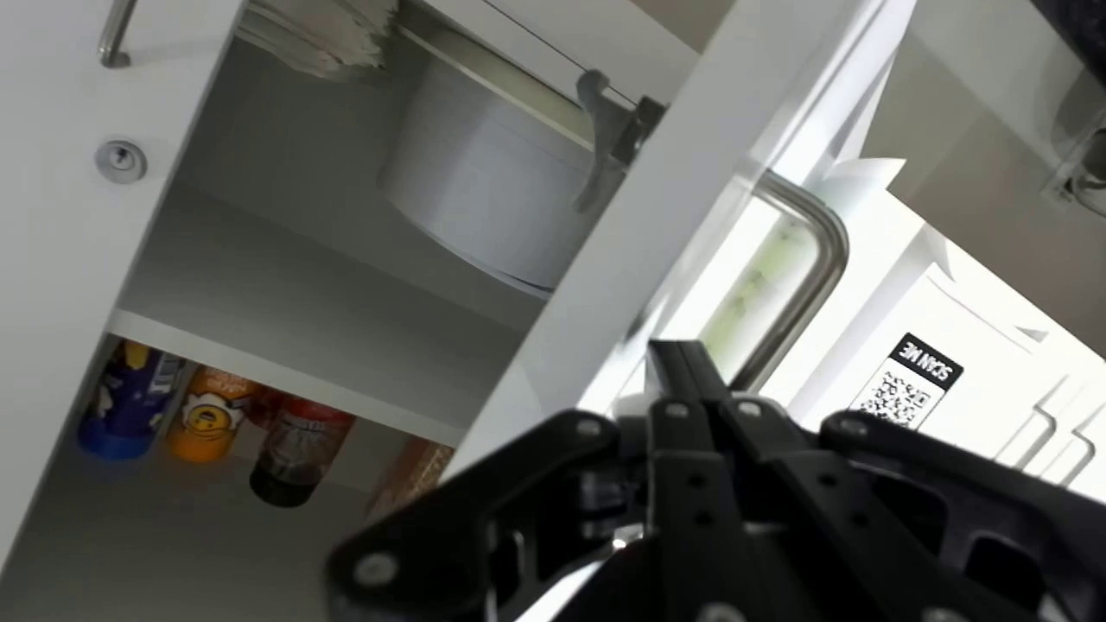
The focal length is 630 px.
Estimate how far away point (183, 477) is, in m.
0.55
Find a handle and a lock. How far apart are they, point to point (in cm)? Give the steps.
Handle: at (113, 59), depth ~ 31.3 cm
Lock: at (121, 158), depth ~ 33.3 cm
Gap across the image ~ 4.5 cm
Depth gap = 33.3 - 31.3 = 2.0 cm
Straight-line distance = sqrt(gap across the image**2 + depth gap**2) = sqrt(4.5**2 + 2.0**2) = 4.9 cm
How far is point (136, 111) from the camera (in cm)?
32.9
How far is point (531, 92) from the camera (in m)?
0.44
